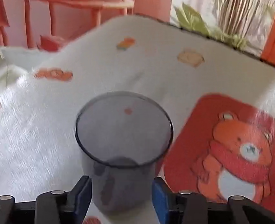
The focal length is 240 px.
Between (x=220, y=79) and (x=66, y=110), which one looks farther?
(x=220, y=79)

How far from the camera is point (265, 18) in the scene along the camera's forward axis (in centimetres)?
53.4

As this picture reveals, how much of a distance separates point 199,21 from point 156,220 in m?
0.569

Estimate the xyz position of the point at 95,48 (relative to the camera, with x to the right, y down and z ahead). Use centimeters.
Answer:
(-7.4, -11.3, 40.9)

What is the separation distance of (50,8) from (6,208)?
0.828 m

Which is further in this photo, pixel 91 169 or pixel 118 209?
pixel 118 209

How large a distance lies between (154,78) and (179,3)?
37.1 cm

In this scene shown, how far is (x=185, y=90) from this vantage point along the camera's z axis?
0.342 metres

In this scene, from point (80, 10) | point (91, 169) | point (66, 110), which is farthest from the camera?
point (80, 10)

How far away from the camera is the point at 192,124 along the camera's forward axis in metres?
0.298

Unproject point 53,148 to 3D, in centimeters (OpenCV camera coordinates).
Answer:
(-9.5, 4.1, 25.9)

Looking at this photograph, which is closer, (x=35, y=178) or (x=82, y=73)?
(x=35, y=178)

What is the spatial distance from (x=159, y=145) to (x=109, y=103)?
48mm

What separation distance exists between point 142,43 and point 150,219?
31.0 centimetres

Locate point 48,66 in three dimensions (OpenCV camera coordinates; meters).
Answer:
(-0.143, -0.076, 0.367)

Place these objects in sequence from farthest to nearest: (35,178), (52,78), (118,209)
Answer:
(52,78)
(35,178)
(118,209)

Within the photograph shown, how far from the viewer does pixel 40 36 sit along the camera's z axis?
86.0 centimetres

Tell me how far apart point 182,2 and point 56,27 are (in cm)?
46.6

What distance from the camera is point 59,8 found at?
740 mm

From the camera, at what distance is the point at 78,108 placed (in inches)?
12.00

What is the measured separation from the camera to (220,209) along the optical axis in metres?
0.093

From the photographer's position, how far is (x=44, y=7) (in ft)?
2.490

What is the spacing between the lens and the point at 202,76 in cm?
37.0
